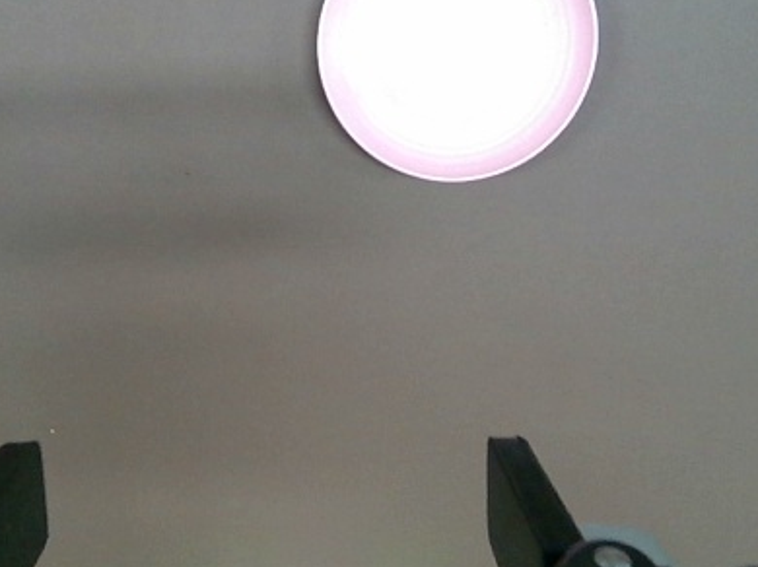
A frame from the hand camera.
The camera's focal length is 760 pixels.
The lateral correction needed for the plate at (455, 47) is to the right.
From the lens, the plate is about 0.545m away.
